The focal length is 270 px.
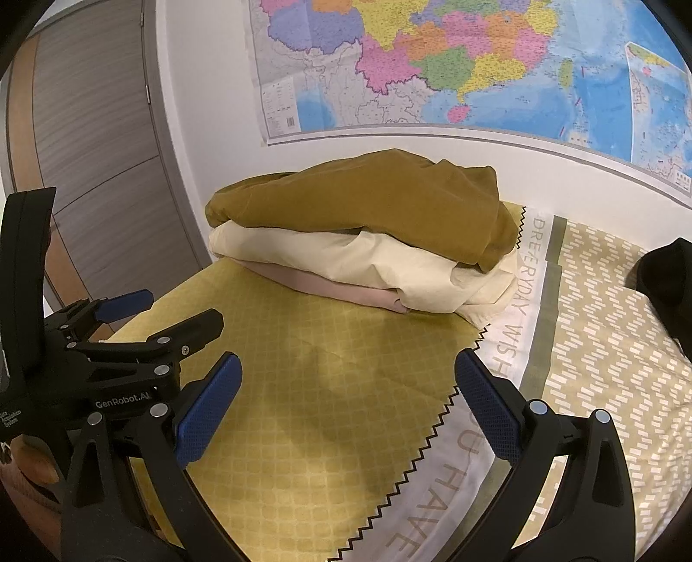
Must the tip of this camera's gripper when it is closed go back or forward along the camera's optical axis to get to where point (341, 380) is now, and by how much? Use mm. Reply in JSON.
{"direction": "forward", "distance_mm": 76}

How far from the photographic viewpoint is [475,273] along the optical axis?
21.2cm

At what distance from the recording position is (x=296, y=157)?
580mm

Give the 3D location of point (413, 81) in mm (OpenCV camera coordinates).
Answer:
(104, -311, 328)

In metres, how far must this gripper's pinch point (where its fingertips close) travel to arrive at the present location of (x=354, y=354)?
0.100

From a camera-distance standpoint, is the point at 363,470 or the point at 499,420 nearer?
the point at 499,420

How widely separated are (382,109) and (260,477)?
1.665 feet

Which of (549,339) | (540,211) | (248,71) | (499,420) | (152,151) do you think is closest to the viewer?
(499,420)

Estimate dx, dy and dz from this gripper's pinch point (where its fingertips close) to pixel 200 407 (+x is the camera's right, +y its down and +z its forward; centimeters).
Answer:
(-4.8, 0.4, -5.9)

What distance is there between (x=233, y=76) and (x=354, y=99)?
44.5cm

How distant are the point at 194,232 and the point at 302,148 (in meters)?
0.902

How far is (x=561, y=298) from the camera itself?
0.231m

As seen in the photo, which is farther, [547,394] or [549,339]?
[549,339]

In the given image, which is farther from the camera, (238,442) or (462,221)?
(462,221)

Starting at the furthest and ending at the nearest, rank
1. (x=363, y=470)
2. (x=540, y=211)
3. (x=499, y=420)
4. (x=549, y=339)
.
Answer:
(x=540, y=211)
(x=549, y=339)
(x=363, y=470)
(x=499, y=420)

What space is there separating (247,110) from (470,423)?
80.0cm

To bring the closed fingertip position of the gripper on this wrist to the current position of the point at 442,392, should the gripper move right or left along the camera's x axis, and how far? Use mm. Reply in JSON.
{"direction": "right", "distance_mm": 71}

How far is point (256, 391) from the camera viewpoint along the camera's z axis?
201 millimetres

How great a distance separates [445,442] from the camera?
149mm

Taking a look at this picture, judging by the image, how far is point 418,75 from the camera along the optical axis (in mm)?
316

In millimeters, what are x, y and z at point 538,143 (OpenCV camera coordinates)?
(265, -189, 266)

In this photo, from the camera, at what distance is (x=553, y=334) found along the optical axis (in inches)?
7.89

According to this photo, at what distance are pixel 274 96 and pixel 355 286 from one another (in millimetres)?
541

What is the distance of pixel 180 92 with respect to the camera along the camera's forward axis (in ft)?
2.531

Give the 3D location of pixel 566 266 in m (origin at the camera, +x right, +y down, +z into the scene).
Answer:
(0.291, -0.019, 0.270)

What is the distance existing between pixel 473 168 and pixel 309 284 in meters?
0.264

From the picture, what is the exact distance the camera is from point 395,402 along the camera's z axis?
18.2 cm
